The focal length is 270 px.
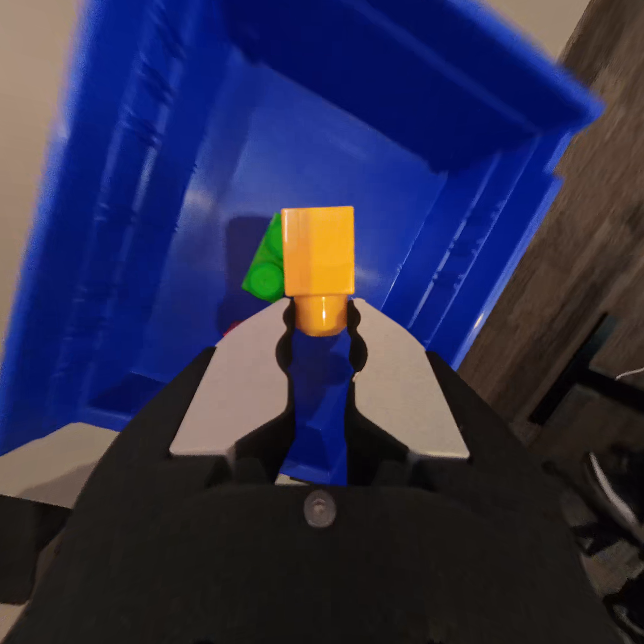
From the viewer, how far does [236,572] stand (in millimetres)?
41

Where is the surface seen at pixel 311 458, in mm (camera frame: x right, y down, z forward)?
(-9, 118, 235)

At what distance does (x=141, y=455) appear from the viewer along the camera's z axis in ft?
0.199

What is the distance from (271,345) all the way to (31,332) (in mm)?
126

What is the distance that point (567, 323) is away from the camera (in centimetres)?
114.1

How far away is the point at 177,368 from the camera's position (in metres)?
0.239

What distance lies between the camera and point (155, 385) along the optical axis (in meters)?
0.233

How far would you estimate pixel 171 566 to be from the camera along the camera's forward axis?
1.66 inches

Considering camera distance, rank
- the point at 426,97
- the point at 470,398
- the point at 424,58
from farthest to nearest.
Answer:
the point at 426,97 → the point at 424,58 → the point at 470,398

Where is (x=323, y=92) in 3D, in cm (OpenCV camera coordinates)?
(0.1, -16.4, 19.3)

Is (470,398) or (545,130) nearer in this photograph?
(470,398)

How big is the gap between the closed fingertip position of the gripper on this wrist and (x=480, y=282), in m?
0.094

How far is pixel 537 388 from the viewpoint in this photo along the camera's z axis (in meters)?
1.212

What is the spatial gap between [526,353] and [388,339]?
4.471 feet

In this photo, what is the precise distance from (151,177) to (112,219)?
0.116 ft

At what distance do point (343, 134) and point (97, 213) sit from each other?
173 mm

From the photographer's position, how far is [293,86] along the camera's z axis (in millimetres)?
195

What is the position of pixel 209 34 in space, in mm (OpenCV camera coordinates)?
(-66, -167, 157)

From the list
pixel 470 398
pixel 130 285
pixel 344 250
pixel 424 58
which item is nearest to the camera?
pixel 470 398

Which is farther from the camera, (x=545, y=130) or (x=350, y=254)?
(x=545, y=130)

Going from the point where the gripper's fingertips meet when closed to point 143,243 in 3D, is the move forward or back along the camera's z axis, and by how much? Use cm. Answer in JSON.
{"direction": "forward", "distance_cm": 3.5}

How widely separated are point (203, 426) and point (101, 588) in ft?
0.100

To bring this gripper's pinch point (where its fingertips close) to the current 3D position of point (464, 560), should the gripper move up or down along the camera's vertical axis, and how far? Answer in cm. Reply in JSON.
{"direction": "down", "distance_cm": 4.7}

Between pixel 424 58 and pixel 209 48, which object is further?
pixel 209 48

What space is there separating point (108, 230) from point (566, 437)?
1843 millimetres

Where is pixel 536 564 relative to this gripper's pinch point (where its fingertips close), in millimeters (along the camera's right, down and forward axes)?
(36, 50, -98)

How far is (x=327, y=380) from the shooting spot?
0.261 meters
